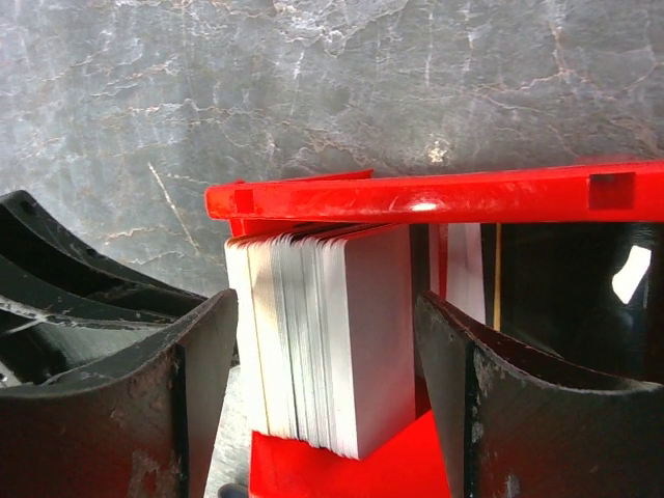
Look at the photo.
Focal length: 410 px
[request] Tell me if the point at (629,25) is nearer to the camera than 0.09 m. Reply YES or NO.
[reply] NO
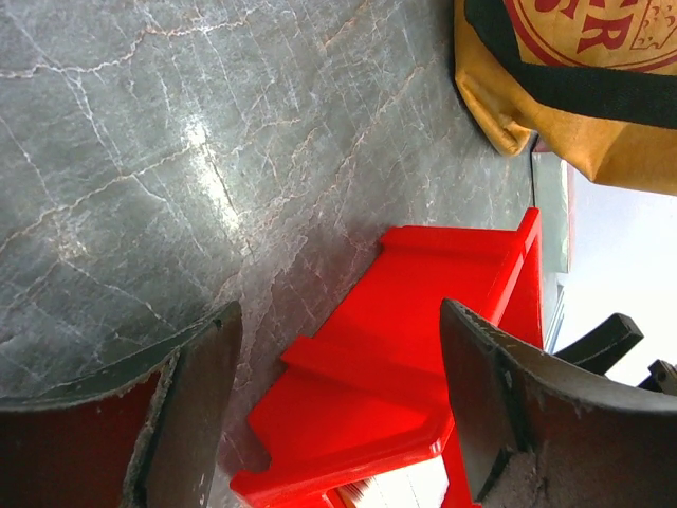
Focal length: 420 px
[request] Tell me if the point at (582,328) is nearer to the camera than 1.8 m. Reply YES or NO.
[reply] YES
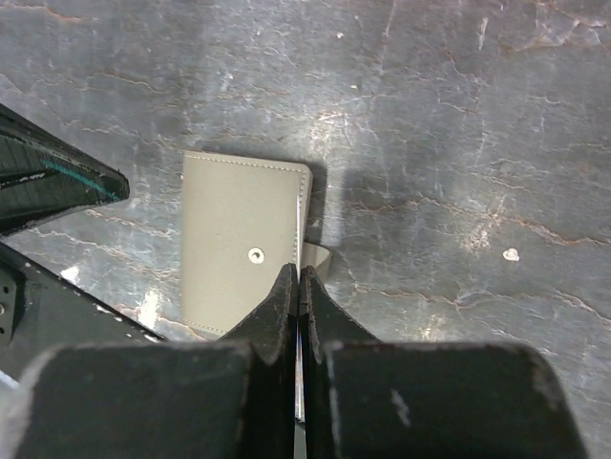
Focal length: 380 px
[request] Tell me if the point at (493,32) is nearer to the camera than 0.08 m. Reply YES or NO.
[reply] NO
